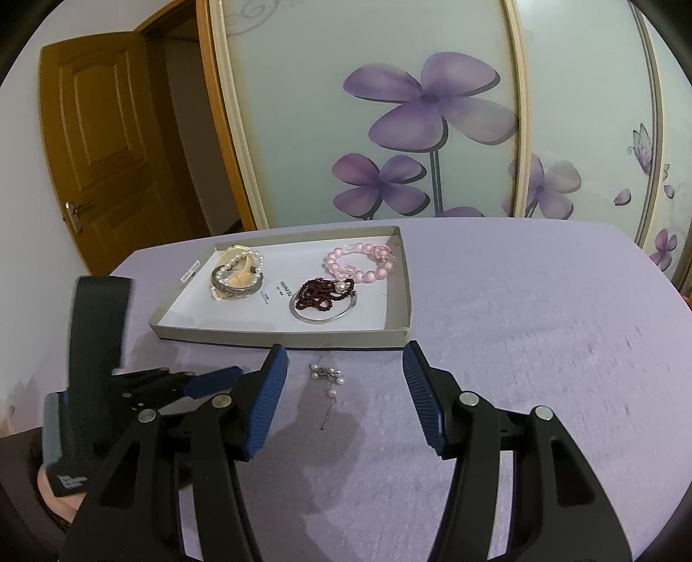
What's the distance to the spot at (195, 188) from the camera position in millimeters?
Approx. 1762 mm.
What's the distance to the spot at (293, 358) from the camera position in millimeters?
Approx. 230 mm.
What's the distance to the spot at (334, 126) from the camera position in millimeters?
Approx. 634 mm.
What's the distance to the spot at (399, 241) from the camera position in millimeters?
Approx. 336 mm.
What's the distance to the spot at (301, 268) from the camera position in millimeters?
Approx. 348 mm.
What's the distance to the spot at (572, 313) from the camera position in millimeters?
Approx. 209 mm.
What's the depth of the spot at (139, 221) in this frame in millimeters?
Approx. 1194 mm.
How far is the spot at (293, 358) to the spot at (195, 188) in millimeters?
Approx. 2059 mm.
